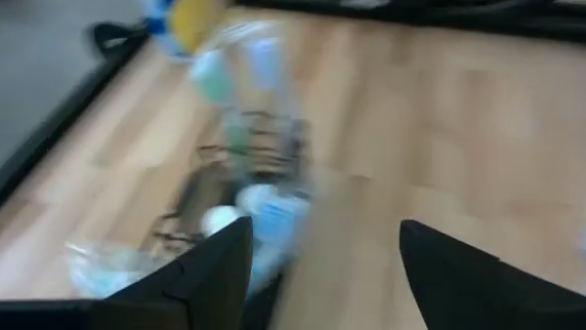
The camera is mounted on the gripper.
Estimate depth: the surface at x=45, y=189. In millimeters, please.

Approximately 330 mm.

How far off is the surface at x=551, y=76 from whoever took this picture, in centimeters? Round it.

Approximately 37 cm.

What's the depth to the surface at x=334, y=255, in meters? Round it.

Approximately 0.27 m.

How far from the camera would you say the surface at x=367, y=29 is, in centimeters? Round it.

Approximately 44 cm.

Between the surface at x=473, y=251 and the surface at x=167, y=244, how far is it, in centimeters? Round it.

Approximately 27 cm.

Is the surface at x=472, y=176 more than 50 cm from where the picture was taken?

No.

